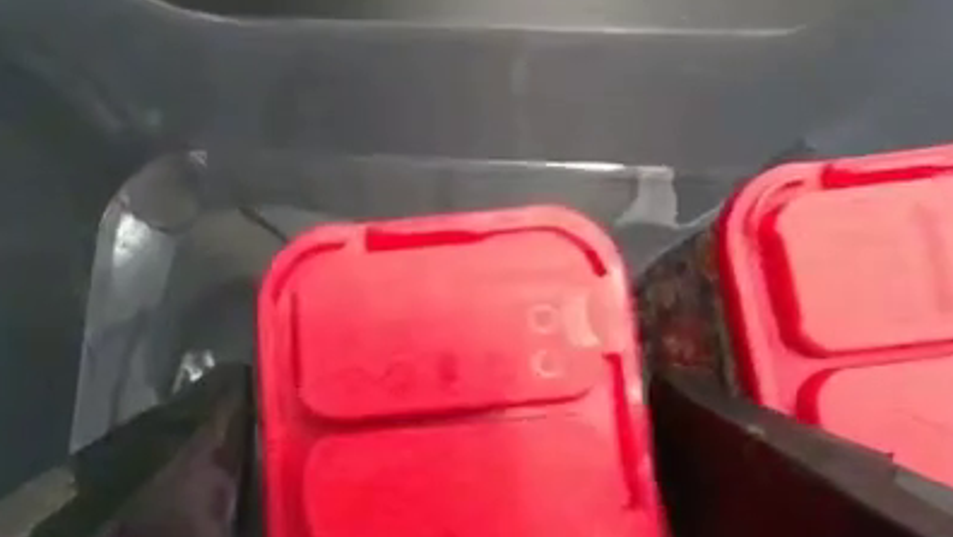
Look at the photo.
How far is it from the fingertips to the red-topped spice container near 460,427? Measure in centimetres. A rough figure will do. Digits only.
2
